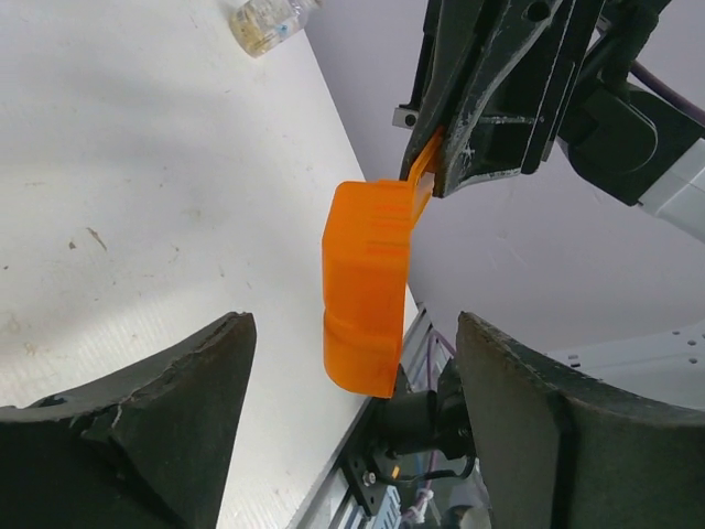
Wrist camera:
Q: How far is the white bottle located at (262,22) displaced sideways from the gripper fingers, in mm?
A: left by 101 mm
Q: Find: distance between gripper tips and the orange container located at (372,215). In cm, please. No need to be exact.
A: about 5 cm
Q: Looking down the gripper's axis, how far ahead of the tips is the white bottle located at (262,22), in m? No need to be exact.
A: about 0.41 m
